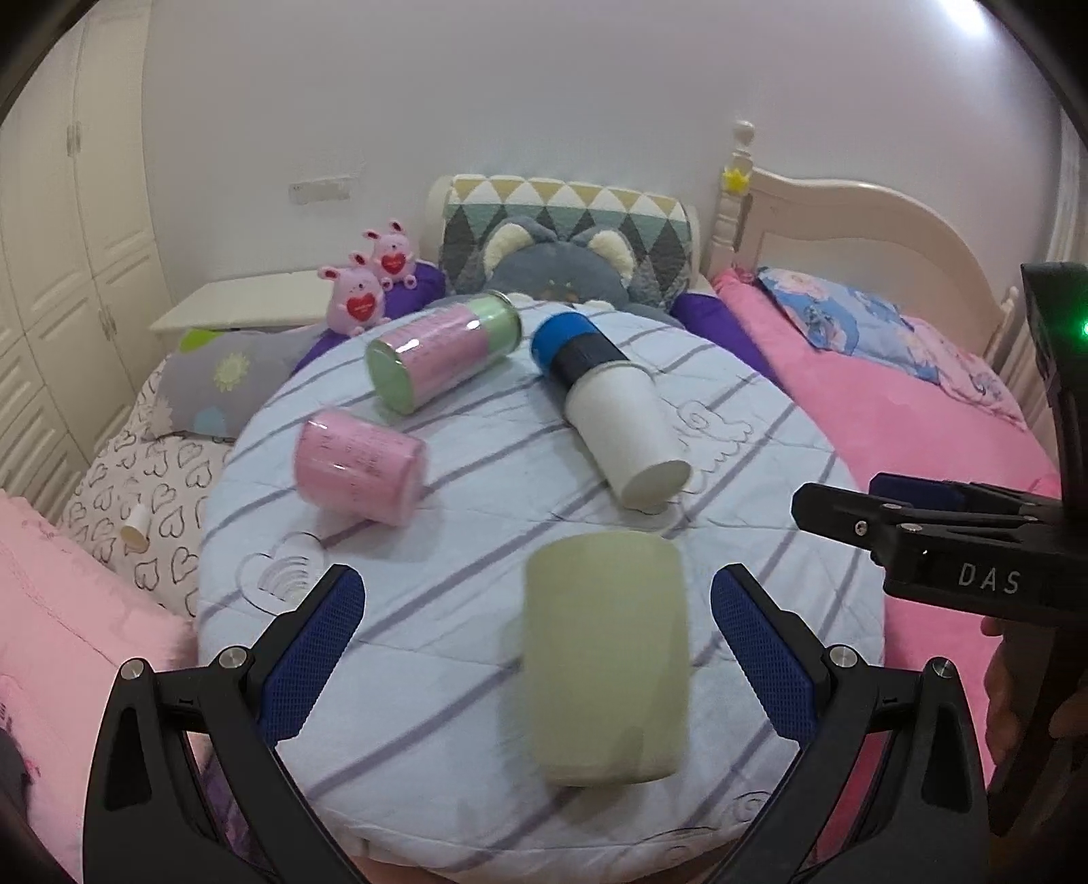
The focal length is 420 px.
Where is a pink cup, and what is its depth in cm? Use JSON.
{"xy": [358, 464], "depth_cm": 21.9}
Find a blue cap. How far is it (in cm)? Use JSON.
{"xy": [561, 336], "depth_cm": 33.8}
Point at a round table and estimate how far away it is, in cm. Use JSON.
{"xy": [475, 781], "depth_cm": 14.5}
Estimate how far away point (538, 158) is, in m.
1.002
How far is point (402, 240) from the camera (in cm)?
84.0
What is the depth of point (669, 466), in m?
0.254
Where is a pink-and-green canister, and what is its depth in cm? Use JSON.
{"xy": [443, 350], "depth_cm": 31.8}
